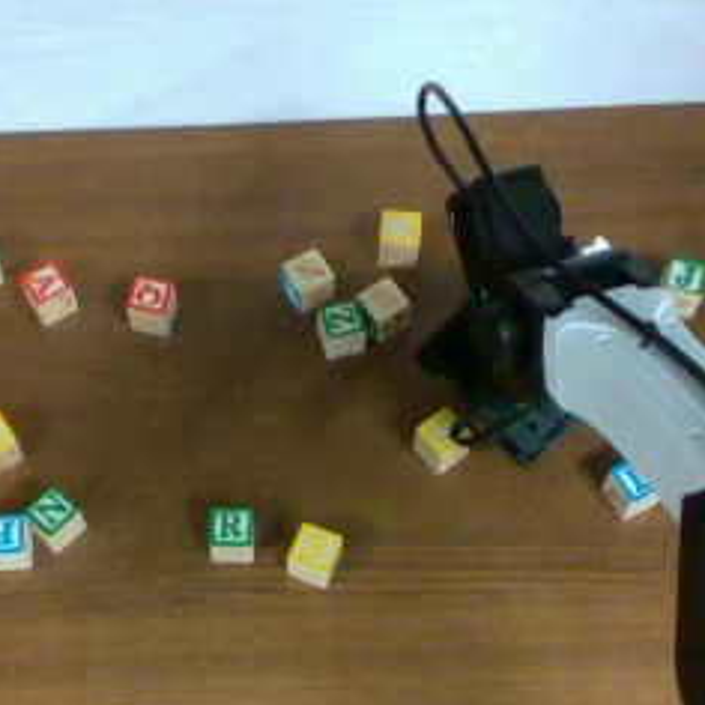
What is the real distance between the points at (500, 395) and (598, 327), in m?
0.182
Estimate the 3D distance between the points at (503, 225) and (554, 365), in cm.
11.7
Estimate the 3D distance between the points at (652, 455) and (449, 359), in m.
0.287
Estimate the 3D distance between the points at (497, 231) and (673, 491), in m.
0.231
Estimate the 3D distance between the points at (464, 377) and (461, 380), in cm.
0.3
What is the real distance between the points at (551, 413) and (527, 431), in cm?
2.0
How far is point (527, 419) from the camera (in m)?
0.898
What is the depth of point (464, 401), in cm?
91.1
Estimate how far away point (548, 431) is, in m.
0.898
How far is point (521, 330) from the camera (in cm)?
72.5
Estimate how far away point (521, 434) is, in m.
0.897
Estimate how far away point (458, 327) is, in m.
0.902
